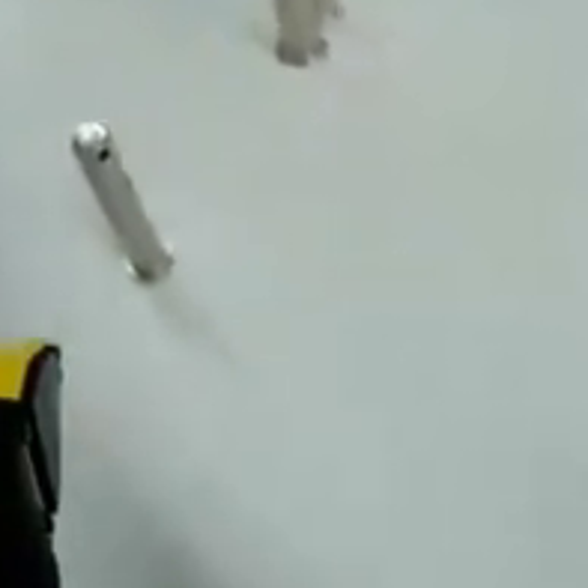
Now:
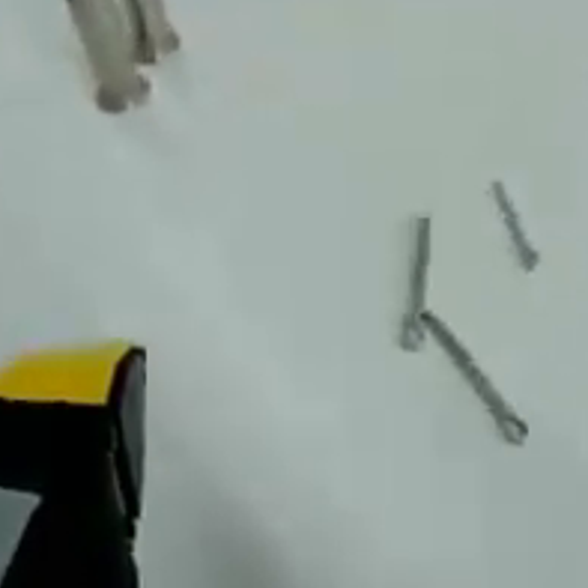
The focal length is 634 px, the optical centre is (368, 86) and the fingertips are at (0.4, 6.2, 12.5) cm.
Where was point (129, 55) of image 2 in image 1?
[310, 17]
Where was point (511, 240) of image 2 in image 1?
out of view
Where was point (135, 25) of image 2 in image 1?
out of view
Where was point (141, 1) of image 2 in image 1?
out of view
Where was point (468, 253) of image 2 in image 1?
out of view
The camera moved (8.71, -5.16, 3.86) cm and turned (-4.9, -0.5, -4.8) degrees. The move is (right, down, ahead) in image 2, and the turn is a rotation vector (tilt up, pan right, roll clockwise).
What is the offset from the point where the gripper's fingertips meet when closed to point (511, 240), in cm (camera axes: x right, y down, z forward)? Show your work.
In image 1: out of view, so can't triangulate
Estimated depth ≈ 21.6 cm
Right of the camera ≈ 5.1 cm
Down from the camera ≈ 5.5 cm
From the fingertips = (right, down, depth) − fingertips = (5.1, 5.5, 21.6) − (0.4, 6.2, 12.5) = (4.7, -0.7, 9.1) cm
If I closed now, would that point be between the fingertips? no
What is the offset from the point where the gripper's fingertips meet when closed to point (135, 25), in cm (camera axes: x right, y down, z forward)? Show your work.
In image 1: out of view, so can't triangulate
Estimated depth ≈ 28.7 cm
Right of the camera ≈ -11.1 cm
Down from the camera ≈ -2.9 cm
From the fingertips = (right, down, depth) − fingertips = (-11.1, -2.9, 28.7) − (0.4, 6.2, 12.5) = (-11.5, -9.1, 16.2) cm
If I closed now, would that point be between the fingertips? no
